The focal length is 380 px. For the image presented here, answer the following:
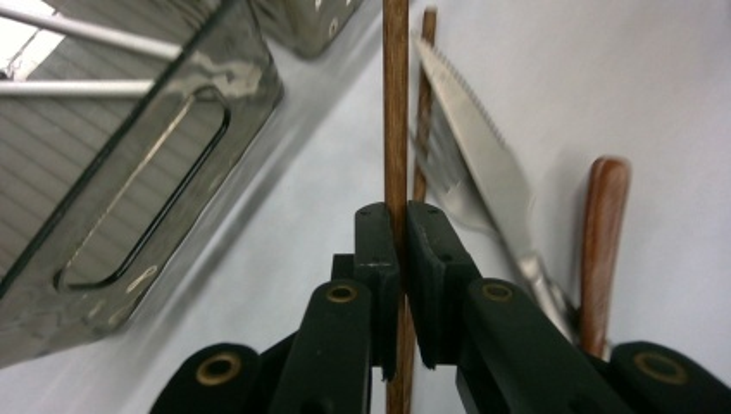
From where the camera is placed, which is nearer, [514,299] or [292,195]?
[514,299]

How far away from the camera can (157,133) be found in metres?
0.121

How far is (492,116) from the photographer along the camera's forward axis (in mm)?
191

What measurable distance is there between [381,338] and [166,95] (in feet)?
0.319

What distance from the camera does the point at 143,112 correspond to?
0.111 metres

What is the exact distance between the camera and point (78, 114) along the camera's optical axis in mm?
189

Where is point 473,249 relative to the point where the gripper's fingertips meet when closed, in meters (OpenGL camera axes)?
(0.042, -0.013, -0.066)

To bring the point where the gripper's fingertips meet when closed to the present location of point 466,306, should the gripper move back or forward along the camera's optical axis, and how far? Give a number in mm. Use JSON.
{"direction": "back", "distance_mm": 44}

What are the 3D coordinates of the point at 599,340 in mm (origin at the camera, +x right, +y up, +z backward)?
(101, -58, -161)

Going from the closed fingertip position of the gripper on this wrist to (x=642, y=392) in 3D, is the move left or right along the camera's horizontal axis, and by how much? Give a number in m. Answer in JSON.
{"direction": "right", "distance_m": 0.028}

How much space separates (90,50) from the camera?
0.194 metres

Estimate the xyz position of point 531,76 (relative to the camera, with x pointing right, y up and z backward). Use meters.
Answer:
(0.087, 0.068, -0.194)

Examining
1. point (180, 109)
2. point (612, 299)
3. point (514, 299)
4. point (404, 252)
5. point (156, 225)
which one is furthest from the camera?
point (612, 299)

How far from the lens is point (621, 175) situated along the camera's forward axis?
0.164 metres

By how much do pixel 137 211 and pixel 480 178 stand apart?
16.5cm

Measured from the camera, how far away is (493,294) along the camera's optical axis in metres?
0.070

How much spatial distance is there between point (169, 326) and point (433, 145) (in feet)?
0.497

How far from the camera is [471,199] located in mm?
181

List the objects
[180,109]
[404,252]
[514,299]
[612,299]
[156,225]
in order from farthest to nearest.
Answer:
[612,299]
[156,225]
[180,109]
[404,252]
[514,299]

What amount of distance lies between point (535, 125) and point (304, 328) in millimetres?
173

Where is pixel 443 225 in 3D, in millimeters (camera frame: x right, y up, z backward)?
(19, -4, -91)

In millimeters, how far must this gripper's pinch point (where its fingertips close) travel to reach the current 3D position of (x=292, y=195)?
85

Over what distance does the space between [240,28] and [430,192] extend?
0.354ft

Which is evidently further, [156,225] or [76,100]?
[76,100]

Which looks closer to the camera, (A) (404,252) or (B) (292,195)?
(A) (404,252)

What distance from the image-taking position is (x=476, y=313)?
0.065 meters
